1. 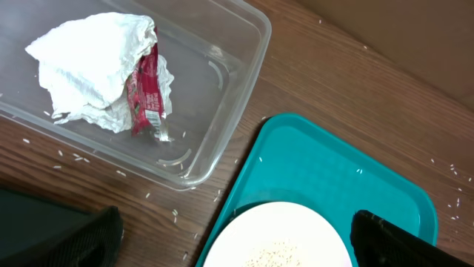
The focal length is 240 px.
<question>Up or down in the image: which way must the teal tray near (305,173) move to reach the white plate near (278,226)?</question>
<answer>down</answer>
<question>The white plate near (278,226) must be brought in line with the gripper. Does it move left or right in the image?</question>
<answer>left</answer>
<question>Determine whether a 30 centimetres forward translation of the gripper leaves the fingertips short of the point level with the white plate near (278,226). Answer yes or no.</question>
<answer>No</answer>
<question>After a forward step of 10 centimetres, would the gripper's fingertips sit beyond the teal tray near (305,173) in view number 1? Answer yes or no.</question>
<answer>No</answer>
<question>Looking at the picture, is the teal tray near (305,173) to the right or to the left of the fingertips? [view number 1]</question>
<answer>right</answer>
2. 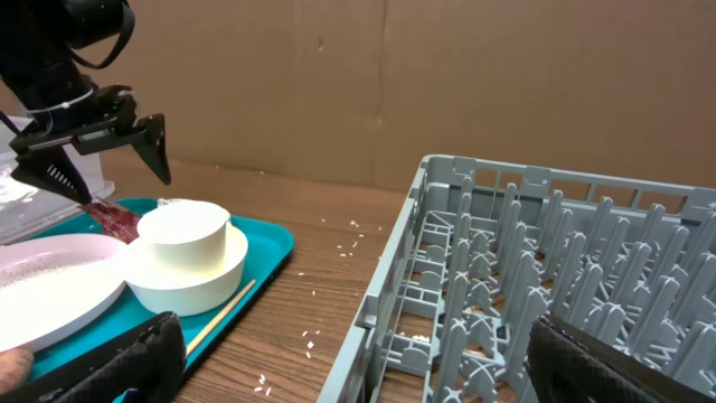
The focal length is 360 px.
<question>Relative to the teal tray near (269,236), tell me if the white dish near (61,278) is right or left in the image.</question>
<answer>left</answer>
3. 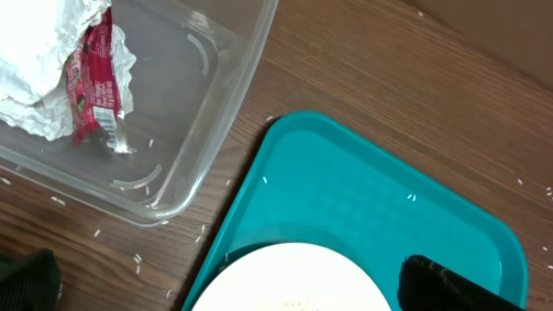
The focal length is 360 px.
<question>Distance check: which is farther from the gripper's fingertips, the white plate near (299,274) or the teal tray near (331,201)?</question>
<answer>teal tray</answer>
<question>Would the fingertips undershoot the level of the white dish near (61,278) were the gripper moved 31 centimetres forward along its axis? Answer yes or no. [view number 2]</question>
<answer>No</answer>
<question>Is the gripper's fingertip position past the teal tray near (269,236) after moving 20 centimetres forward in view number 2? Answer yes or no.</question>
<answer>No</answer>
